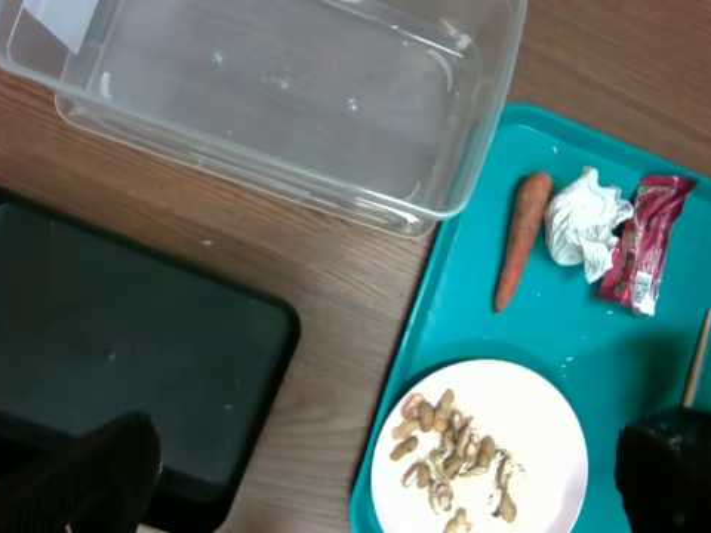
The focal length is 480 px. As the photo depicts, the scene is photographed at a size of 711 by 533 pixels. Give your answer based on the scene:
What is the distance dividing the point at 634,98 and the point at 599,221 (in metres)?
0.156

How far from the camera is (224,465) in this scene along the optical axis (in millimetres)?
394

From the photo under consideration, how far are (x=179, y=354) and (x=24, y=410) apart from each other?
0.398 ft

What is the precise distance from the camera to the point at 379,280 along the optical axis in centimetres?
41.4

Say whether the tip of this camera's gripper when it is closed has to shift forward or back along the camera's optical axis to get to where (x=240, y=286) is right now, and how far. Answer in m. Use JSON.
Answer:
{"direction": "forward", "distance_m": 0.307}

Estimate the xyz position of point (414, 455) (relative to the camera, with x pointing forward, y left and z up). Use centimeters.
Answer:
(40.3, -5.0, -16.0)

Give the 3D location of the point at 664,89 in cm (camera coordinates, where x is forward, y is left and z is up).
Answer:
(44.7, -30.2, 17.3)

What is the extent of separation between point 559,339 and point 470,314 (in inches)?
3.41

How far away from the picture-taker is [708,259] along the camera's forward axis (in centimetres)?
43.9

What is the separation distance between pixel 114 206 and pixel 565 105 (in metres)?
0.405

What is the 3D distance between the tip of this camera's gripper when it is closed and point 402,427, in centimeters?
32.5

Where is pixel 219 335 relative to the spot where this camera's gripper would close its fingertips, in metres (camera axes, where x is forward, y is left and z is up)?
(0.304, 0.115, -0.022)

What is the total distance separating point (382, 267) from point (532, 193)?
142mm

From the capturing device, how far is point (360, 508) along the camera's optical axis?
40.0 cm

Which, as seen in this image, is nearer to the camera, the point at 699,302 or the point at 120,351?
the point at 120,351

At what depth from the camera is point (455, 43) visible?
419 mm

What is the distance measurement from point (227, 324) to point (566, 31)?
40.9 centimetres

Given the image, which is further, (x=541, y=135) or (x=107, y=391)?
(x=541, y=135)

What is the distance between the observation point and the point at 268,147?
1.344 ft

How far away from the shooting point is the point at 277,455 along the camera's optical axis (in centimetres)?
40.1

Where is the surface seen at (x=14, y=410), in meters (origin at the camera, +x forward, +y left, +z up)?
(0.385, 0.261, -0.111)

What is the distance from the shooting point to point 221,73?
40.8 cm

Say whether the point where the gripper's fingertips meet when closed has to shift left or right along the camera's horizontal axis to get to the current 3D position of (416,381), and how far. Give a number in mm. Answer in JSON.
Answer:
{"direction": "right", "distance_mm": 47}

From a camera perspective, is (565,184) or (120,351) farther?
(565,184)

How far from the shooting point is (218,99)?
0.408 m
